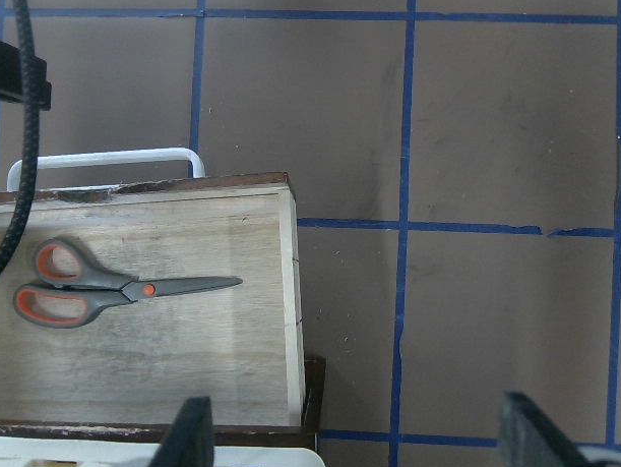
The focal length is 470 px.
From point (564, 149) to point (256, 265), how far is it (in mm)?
370

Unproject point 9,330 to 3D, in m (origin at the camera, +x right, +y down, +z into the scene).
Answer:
(-0.272, 0.088, 0.429)

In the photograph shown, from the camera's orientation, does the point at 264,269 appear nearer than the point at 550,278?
Yes

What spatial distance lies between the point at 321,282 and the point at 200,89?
26.4 cm

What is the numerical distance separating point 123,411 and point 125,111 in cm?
33.4

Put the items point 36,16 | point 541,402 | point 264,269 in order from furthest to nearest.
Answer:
point 36,16, point 541,402, point 264,269

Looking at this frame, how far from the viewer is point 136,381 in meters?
0.417

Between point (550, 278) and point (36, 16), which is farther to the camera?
point (36, 16)

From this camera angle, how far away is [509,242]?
1.728 feet

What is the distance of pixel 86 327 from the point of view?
425 mm

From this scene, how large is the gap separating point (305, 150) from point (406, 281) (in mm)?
188

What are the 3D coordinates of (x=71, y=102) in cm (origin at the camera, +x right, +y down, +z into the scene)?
(-28.1, -15.4, 55.8)

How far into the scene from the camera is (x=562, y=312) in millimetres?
522

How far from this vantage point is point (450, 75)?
1.751 feet

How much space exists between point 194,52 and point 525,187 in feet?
1.343

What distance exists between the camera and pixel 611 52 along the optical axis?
524mm

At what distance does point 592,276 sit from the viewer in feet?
1.710

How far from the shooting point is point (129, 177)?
1.816 ft

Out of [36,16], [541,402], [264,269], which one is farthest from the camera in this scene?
[36,16]

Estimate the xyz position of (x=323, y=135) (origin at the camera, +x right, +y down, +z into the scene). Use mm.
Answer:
(15, -112, 541)

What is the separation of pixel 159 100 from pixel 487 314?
44.9 centimetres

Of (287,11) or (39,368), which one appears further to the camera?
(287,11)

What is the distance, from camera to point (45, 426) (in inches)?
13.18
